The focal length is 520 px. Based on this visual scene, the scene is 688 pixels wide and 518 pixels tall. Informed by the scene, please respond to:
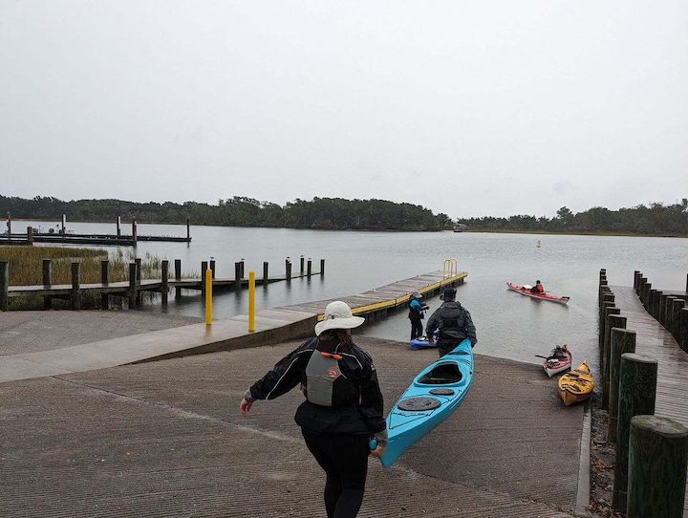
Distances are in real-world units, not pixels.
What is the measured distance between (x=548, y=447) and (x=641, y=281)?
24200mm

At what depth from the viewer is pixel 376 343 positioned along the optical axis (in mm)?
14352

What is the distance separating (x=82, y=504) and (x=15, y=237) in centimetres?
7150

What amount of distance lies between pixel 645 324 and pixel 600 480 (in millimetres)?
14134

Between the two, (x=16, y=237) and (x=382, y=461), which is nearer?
(x=382, y=461)

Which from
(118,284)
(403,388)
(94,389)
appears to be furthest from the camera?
(118,284)

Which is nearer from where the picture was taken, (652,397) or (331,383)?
(331,383)

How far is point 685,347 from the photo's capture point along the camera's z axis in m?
12.6

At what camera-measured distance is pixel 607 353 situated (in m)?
10.0

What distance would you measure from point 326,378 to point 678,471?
2297 millimetres

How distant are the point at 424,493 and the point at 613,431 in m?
3.47

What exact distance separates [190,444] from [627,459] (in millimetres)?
4244

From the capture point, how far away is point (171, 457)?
16.6ft

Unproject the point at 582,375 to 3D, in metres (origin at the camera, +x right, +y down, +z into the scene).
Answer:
(4.33, 2.11, 9.41)

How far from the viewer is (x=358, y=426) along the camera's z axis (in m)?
3.35

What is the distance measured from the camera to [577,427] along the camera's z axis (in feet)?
23.7

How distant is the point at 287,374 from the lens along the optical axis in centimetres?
365

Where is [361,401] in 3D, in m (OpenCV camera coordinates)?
(0.12, 0.96, 3.48)

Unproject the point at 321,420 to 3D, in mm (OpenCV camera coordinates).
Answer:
(-144, 1042, 3332)

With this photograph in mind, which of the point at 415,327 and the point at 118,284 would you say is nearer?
the point at 415,327

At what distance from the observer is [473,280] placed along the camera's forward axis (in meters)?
45.5

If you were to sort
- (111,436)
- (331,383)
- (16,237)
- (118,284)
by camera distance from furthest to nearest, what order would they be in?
(16,237), (118,284), (111,436), (331,383)

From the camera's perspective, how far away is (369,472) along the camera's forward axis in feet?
16.4
